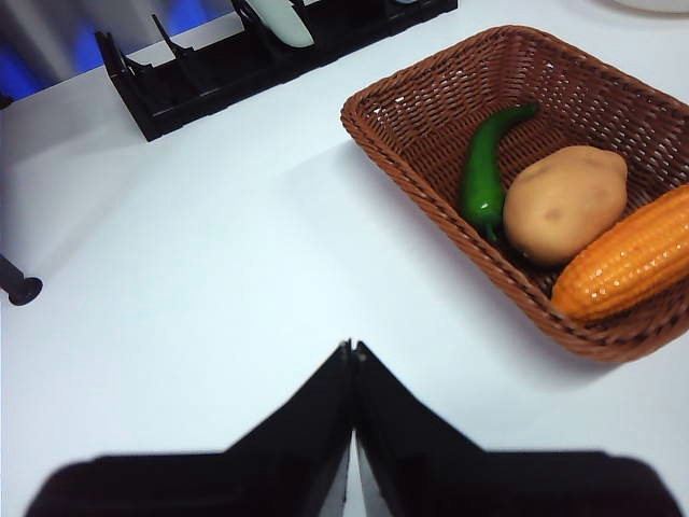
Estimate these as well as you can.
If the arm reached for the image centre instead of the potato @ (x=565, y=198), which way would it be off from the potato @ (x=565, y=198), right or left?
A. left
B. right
A
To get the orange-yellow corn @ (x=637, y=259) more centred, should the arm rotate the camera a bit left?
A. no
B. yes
A
